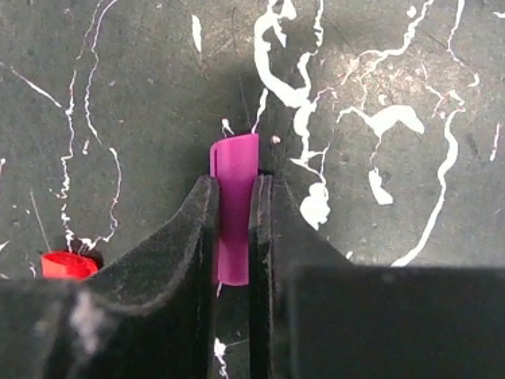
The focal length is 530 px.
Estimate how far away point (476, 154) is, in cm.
15.4
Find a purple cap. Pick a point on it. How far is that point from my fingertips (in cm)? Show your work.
Where the fingertips would meet: pixel (241, 186), depth ≈ 14.9 cm
Purple cap: pixel (233, 202), depth ≈ 14.3 cm
Ahead = object depth - fingertip depth = 14.3 - 14.9 = -0.6 cm
Right of the fingertips ≈ -0.2 cm
Down from the fingertips ≈ 0.4 cm
Total distance = sqrt(ahead^2 + right^2 + down^2) = sqrt((-0.6)^2 + (-0.2)^2 + 0.4^2) = 0.7 cm
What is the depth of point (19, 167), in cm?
15.5
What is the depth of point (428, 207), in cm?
15.5
